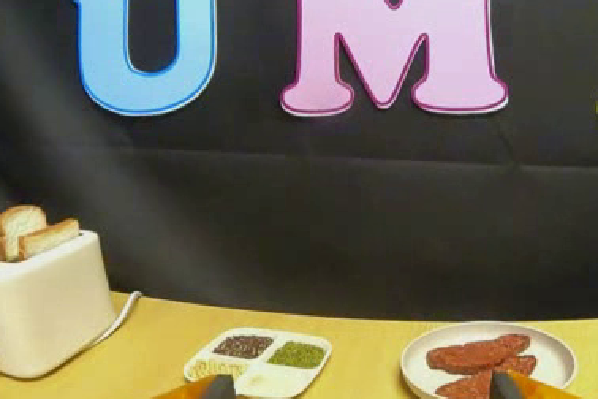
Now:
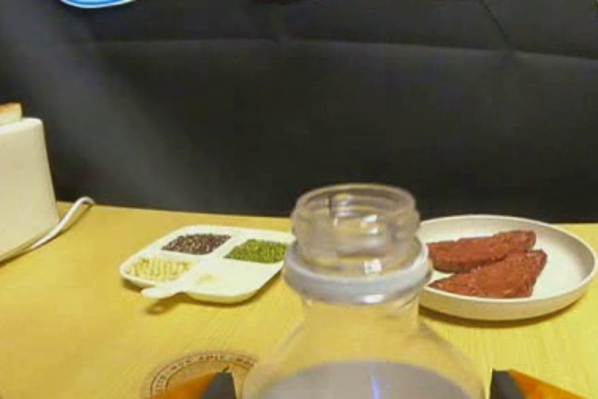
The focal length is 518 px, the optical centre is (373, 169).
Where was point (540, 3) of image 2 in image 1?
[544, 118]
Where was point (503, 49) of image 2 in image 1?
[509, 163]
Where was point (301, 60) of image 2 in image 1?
[327, 174]
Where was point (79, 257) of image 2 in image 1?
[142, 353]
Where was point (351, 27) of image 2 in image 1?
[372, 144]
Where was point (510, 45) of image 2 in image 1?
[515, 158]
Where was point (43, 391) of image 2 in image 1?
out of view
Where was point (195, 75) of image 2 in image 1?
[231, 183]
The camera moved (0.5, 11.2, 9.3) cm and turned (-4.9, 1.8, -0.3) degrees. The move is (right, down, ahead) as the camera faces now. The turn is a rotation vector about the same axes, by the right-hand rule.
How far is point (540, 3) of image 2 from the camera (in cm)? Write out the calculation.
Same point in image 1: (544, 118)
Lens distortion: too large to triangulate
Estimated depth ≈ 66.5 cm
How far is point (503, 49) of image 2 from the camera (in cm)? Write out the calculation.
Same point in image 1: (509, 163)
Lens distortion: too large to triangulate
Estimated depth ≈ 68.1 cm
